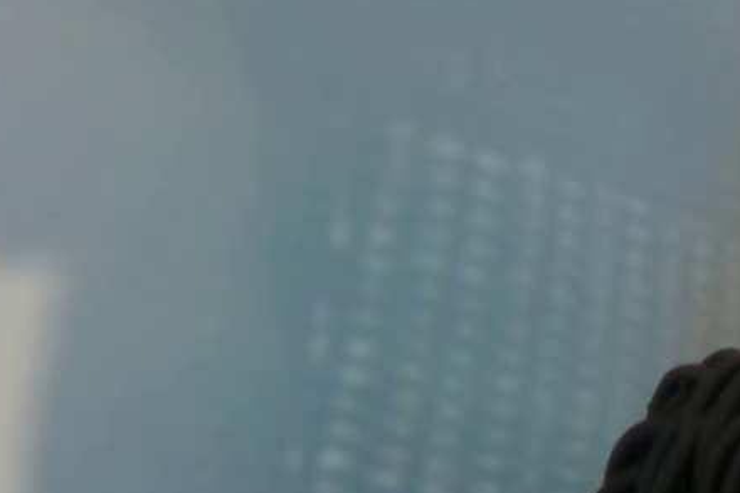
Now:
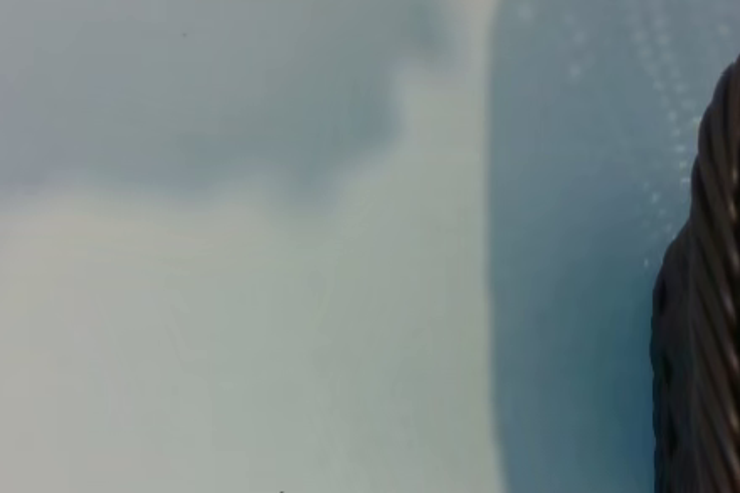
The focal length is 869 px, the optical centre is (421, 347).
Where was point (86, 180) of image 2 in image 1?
out of view
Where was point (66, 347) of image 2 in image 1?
out of view
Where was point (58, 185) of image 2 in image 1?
out of view
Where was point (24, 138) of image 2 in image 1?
out of view
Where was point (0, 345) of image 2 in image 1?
out of view
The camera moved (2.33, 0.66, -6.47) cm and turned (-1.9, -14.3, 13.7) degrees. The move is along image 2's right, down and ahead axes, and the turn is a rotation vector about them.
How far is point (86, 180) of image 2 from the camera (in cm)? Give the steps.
Match in image 1: out of view, so can't triangulate
Depth by eye ≈ 25.2 cm
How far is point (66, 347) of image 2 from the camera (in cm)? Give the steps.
Match in image 1: out of view, so can't triangulate
Depth by eye ≈ 25.1 cm
